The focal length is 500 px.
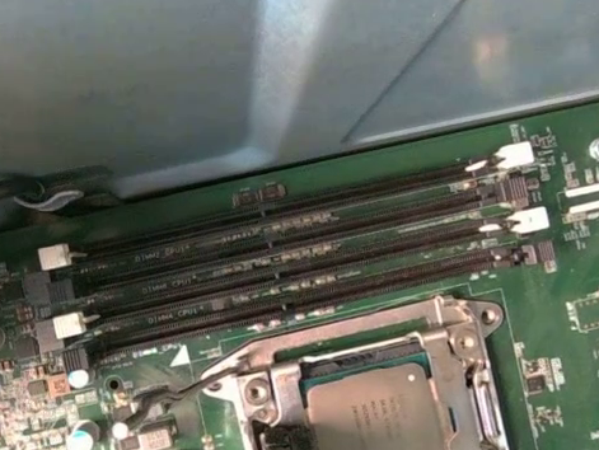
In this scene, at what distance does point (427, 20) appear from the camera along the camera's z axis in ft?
0.27

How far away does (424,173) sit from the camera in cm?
17.1

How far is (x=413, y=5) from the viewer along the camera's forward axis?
0.07 m

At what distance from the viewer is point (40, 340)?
6.00 inches

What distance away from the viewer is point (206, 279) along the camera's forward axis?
0.16 meters

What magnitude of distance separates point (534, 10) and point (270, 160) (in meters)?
0.09

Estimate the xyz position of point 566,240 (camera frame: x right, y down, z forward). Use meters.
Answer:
(0.091, 0.006, 0.178)

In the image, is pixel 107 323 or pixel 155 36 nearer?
pixel 155 36

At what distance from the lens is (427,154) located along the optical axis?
0.568ft

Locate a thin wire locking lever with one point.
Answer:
(154, 394)

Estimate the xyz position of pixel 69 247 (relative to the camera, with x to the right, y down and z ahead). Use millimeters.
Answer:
(-74, 7, 157)

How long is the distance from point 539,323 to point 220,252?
0.363 ft

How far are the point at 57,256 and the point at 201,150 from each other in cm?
5.2

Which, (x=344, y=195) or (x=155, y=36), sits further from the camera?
(x=344, y=195)

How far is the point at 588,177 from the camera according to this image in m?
0.18

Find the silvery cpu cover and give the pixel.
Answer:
(464, 375)

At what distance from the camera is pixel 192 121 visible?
116 mm

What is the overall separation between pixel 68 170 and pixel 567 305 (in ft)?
0.54

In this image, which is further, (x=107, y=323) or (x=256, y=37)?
(x=107, y=323)
